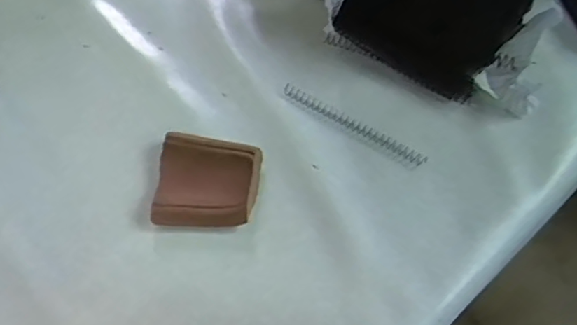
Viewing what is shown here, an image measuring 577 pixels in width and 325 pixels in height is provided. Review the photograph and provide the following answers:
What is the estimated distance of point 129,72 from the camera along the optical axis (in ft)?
1.902

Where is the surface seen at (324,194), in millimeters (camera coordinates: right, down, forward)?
(33, 29, 517)

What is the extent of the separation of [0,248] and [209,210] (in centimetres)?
18.7

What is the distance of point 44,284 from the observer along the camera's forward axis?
48.0 centimetres

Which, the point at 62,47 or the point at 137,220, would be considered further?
the point at 62,47

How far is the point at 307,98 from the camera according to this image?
0.562 meters

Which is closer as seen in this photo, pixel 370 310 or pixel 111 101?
pixel 370 310

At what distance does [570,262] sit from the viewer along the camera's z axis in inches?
49.23

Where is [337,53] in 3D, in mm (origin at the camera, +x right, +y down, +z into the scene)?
(51, -114, 584)

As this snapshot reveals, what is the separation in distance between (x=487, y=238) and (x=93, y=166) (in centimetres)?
37.3

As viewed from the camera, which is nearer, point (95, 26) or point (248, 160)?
point (248, 160)

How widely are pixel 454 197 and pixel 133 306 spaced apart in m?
0.300

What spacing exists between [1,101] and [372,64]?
37.8cm

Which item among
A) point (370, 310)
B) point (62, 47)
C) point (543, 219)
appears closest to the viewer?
point (370, 310)

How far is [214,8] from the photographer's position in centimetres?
61.7

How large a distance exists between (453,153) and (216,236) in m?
0.238

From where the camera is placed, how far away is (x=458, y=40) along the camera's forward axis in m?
0.588

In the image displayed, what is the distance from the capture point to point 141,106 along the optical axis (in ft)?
1.839

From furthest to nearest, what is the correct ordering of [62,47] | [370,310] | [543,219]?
[62,47] → [543,219] → [370,310]

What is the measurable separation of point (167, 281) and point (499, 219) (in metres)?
0.303

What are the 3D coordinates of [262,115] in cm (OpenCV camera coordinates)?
(-2.6, -4.6, 55.9)

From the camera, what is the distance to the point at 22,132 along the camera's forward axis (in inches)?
21.68

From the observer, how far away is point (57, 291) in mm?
477
